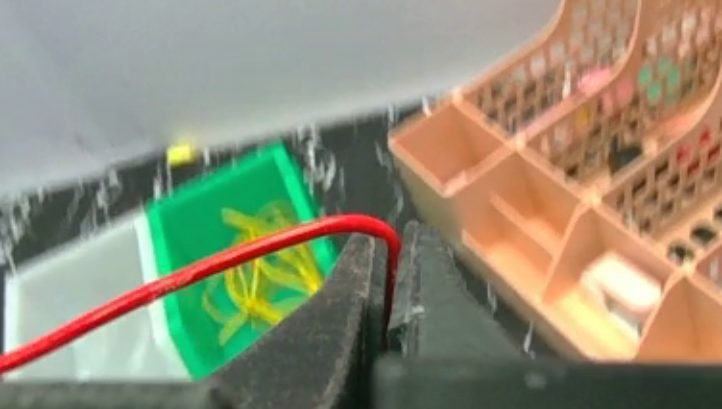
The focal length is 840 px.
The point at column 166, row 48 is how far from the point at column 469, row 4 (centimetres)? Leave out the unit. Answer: 29
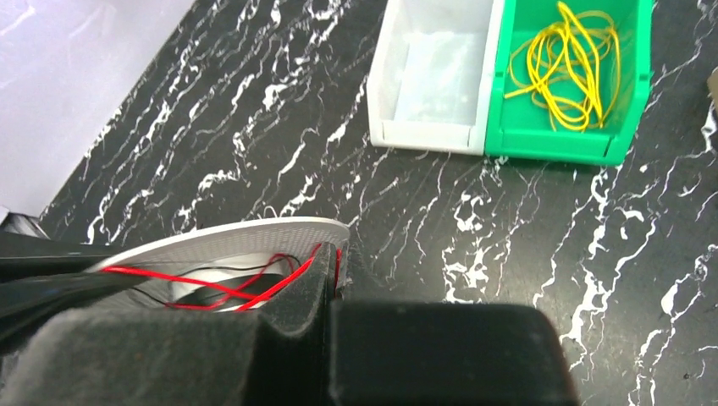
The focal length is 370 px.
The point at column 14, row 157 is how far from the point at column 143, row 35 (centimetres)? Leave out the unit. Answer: 27
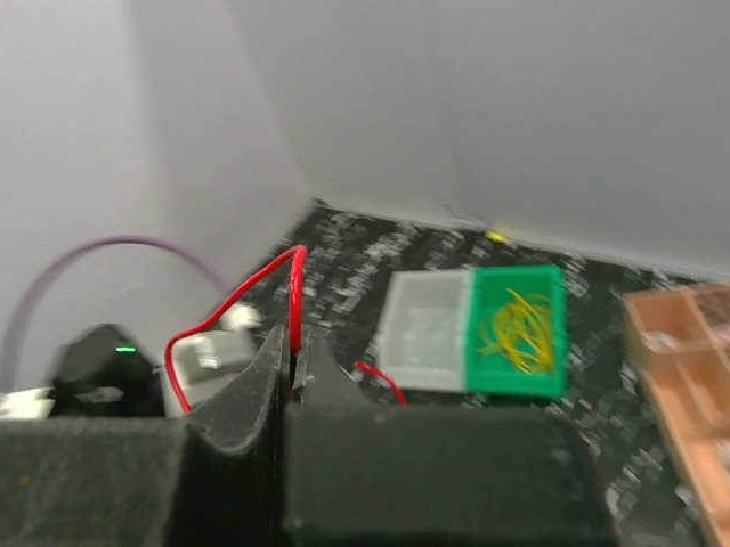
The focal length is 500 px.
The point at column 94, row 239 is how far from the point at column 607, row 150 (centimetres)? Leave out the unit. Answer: 82
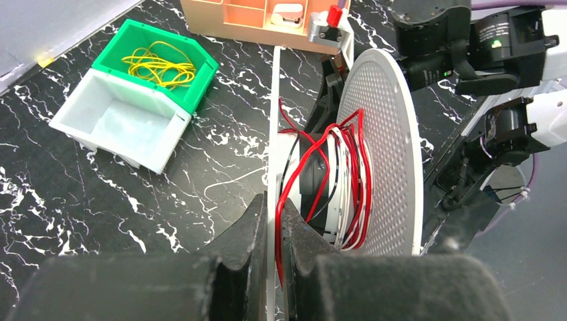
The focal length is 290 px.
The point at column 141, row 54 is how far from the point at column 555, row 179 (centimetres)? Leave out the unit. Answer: 84
